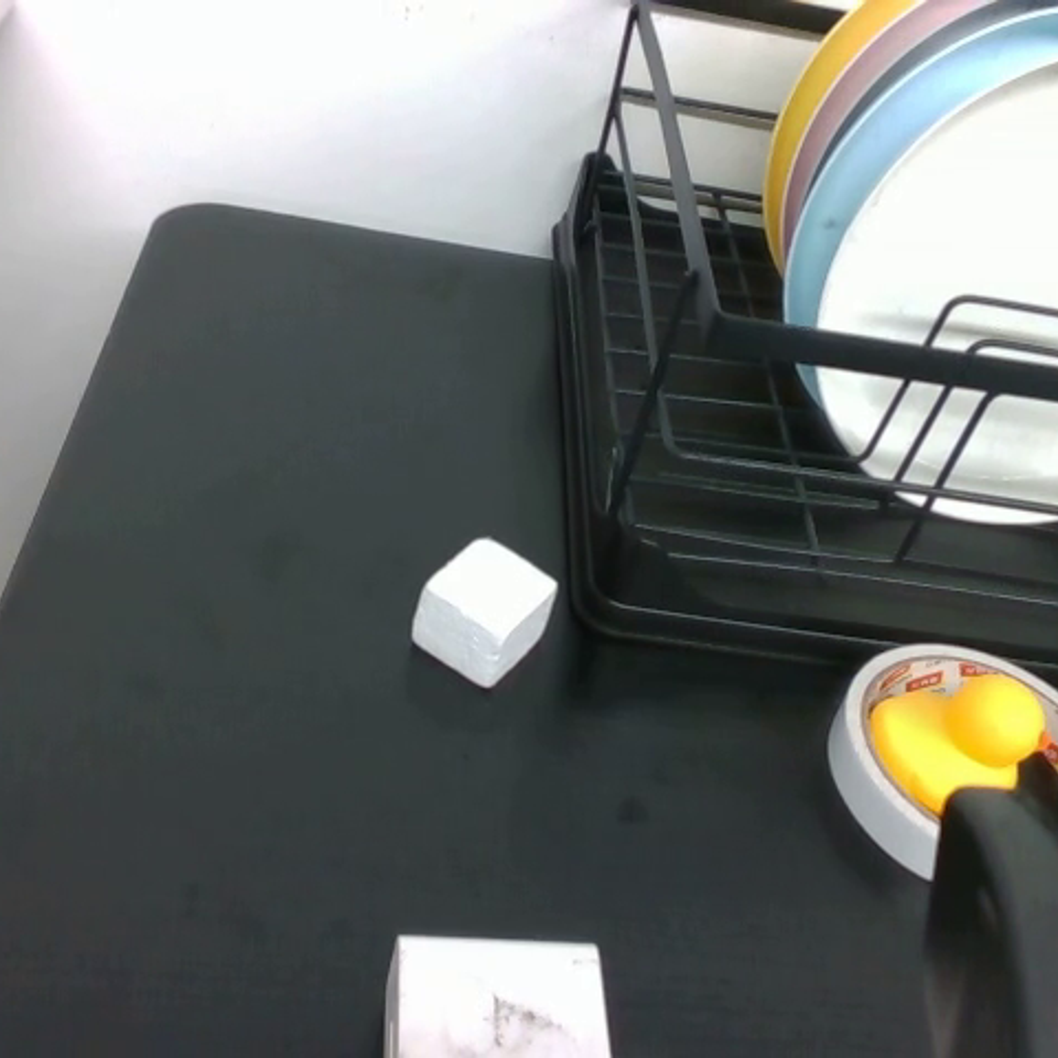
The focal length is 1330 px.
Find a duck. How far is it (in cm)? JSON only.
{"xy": [957, 735], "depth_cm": 44.4}
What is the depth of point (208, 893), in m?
0.379
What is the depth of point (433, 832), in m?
0.408
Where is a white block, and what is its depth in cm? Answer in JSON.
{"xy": [486, 611], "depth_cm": 44.7}
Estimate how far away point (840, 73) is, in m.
0.534
